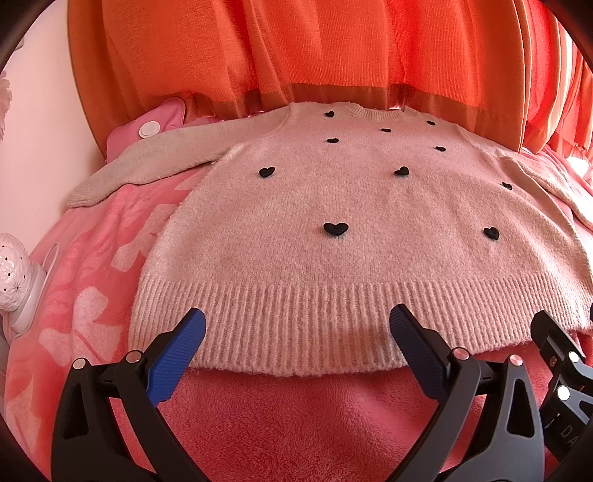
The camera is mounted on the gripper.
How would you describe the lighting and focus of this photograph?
The scene is brightly lit with a warm tint, and the knitted garment appears in clear focus.
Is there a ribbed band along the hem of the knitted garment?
Yes, there is.
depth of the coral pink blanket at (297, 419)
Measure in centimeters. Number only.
10
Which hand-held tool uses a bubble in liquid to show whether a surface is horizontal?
A spirit level
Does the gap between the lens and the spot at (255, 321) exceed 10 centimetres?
yes
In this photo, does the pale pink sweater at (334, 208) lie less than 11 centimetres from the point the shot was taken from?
no
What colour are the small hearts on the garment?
Black
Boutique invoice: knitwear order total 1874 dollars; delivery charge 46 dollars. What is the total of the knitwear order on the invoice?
The knitwear order total is 1874 dollars.
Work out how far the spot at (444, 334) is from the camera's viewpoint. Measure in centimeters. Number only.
11
